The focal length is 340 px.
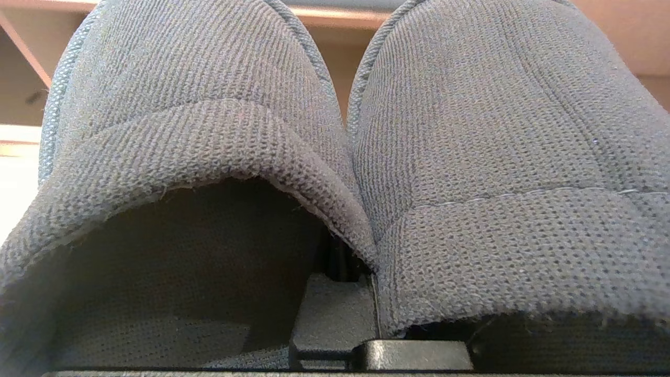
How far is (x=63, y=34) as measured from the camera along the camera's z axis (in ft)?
2.21

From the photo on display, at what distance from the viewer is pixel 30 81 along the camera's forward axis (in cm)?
90.1
